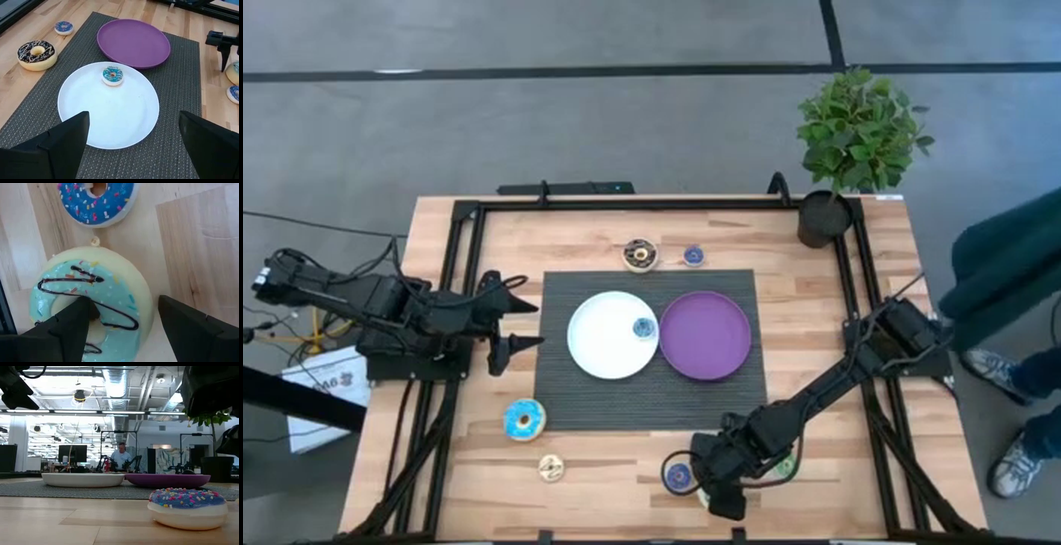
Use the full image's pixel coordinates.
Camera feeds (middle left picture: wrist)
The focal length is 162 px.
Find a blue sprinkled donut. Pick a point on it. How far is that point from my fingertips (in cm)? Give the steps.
Where the fingertips would meet: at (126, 301), depth ~ 10.9 cm
Blue sprinkled donut: at (96, 201), depth ~ 9.1 cm
Ahead = object depth - fingertip depth = 9.1 - 10.9 = -1.8 cm
Right of the fingertips ~ -1.8 cm
Down from the fingertips ~ -5.9 cm
Straight-line distance = sqrt(ahead**2 + right**2 + down**2) = sqrt((-1.8)**2 + (-1.8)**2 + (-5.9)**2) = 6.4 cm
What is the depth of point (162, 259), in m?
0.105
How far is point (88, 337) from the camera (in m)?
0.096
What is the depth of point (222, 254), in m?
0.095
